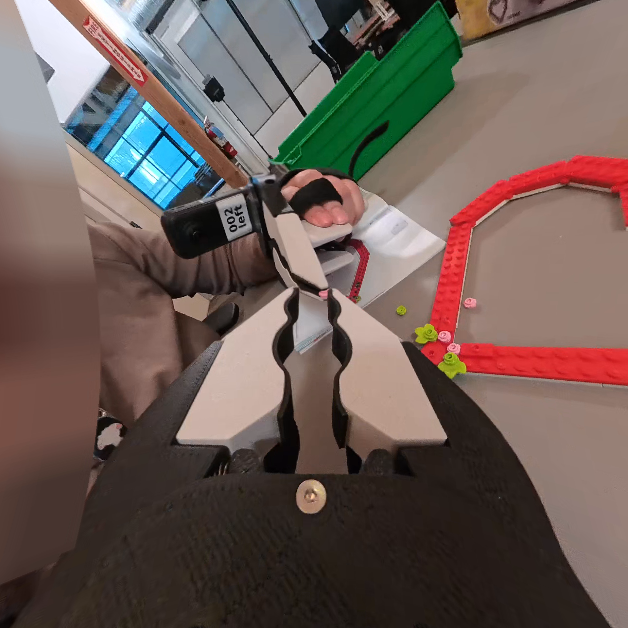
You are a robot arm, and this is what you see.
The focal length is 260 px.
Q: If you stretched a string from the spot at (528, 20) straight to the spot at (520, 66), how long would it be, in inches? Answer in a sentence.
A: The vector from the spot at (528, 20) to the spot at (520, 66) has a length of 5.6 in.
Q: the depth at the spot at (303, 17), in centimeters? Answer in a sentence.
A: Relative to the camera, the spot at (303, 17) sits at a depth of 446.9 cm.
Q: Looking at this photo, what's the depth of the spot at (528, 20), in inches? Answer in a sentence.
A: In camera coordinates, the spot at (528, 20) has a depth of 14.7 in.
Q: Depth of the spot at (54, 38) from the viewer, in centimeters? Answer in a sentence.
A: Looking through the camera, the spot at (54, 38) is about 261.0 cm away.
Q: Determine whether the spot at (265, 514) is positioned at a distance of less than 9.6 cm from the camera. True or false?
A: true
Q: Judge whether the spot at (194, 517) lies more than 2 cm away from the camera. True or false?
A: true
